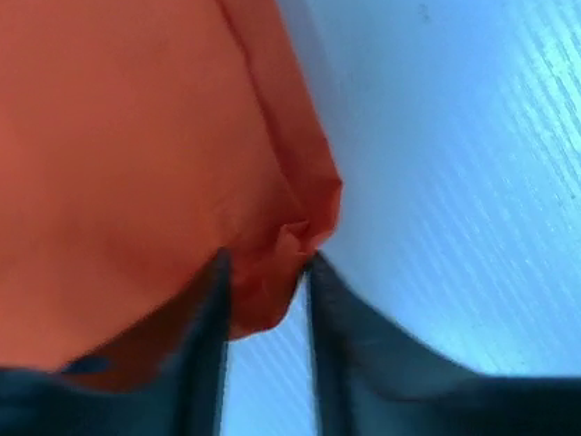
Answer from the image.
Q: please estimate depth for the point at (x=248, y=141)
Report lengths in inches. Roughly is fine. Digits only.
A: 6
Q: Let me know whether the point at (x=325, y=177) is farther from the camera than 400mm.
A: no
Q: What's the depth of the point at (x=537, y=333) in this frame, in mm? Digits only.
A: 175
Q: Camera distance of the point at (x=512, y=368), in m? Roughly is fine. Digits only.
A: 0.18
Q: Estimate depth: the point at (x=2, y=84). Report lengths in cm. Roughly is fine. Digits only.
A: 18
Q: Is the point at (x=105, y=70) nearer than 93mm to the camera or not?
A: no
